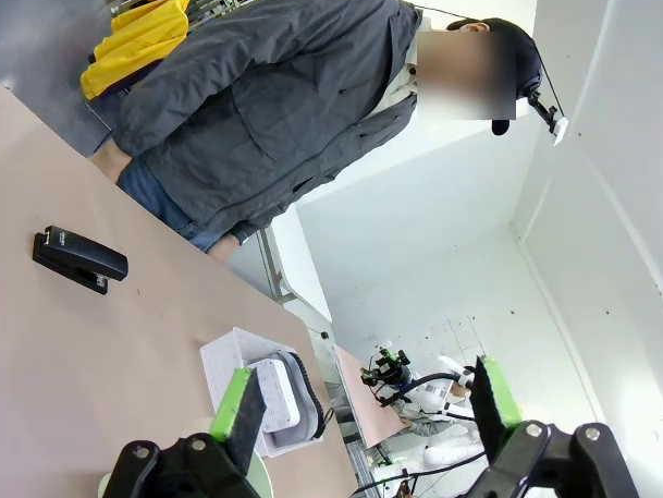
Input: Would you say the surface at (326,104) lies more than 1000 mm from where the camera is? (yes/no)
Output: no
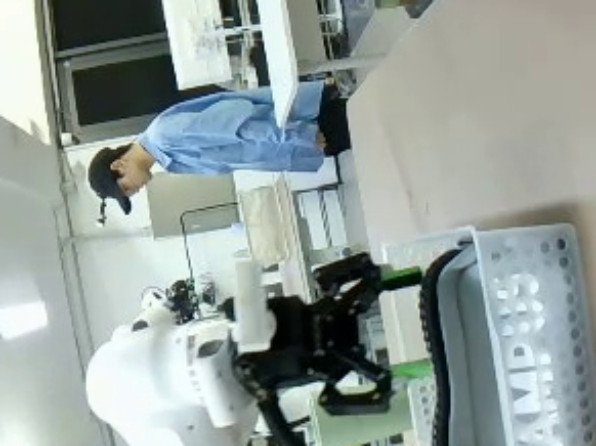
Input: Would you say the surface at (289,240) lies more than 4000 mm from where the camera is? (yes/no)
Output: no
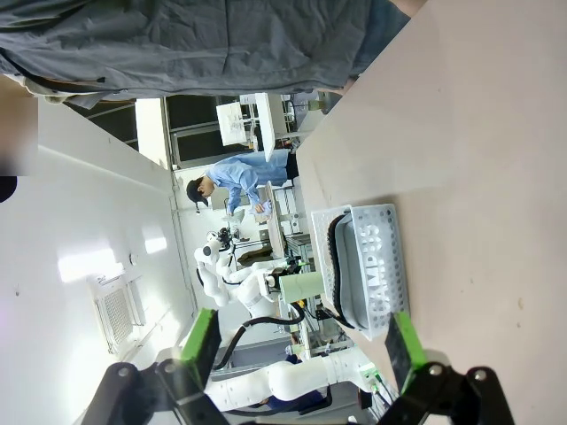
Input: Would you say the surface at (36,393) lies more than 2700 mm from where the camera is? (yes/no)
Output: no
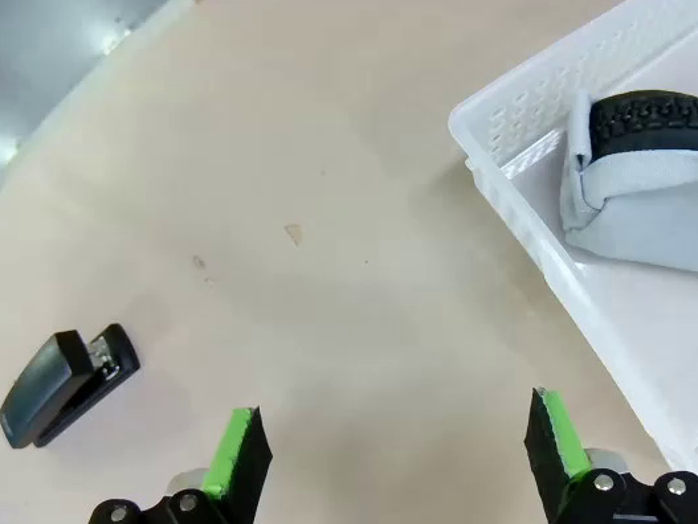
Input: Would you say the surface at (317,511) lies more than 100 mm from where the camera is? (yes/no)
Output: yes
